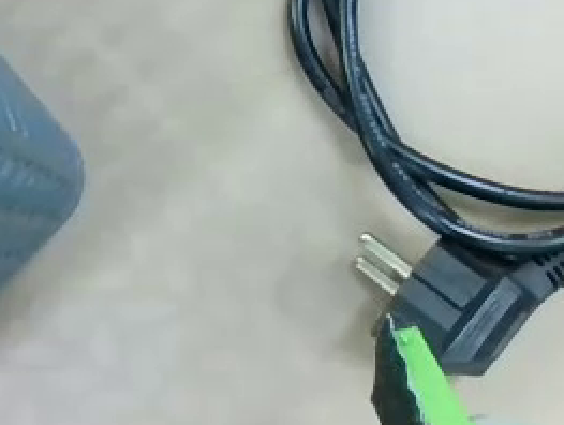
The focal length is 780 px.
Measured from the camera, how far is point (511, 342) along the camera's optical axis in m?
0.247

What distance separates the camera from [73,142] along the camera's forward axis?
24.3cm

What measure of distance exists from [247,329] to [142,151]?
66mm

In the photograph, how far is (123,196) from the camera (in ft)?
0.799

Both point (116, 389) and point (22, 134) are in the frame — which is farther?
point (116, 389)

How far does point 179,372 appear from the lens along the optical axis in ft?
0.796

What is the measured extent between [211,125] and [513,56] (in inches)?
4.07

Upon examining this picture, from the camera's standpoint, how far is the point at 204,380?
0.797 feet

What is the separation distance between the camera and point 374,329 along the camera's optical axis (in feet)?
0.756

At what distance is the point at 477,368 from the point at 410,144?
7.3 cm

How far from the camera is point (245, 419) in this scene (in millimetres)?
243

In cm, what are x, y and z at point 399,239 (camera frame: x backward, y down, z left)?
(-24.7, 0.9, -3.8)

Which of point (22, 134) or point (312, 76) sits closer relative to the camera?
point (22, 134)

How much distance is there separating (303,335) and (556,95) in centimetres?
11.5

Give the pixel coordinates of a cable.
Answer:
[511,59]

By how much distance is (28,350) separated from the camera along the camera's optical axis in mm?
241

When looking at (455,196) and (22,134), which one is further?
(455,196)

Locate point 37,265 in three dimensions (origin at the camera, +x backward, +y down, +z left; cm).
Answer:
(-24.2, 1.7, 7.8)
